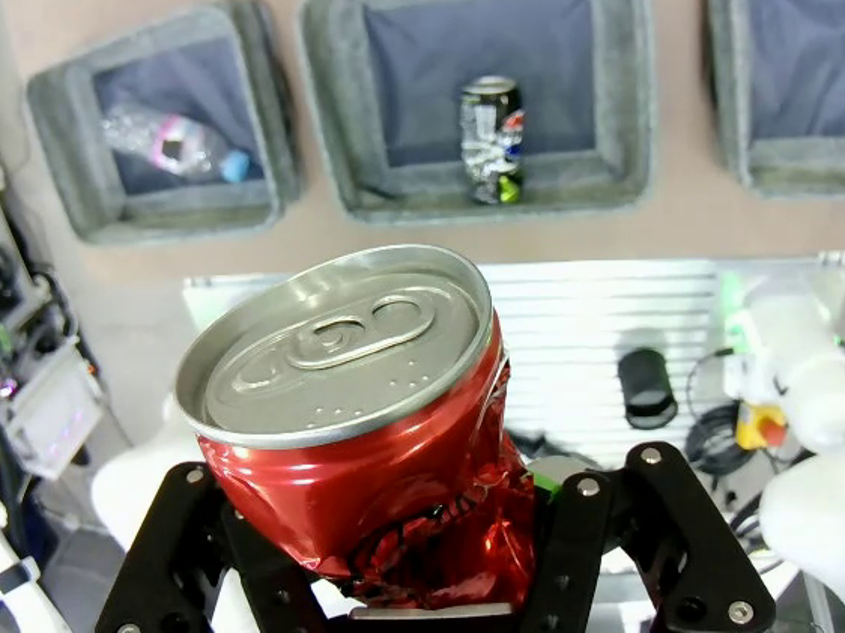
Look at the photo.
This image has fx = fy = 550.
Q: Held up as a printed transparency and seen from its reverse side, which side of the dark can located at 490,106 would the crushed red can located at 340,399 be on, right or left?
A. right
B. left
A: A. right
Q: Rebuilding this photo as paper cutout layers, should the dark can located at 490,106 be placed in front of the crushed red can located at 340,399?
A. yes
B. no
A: B. no
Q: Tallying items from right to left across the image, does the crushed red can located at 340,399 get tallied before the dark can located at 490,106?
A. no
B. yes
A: A. no
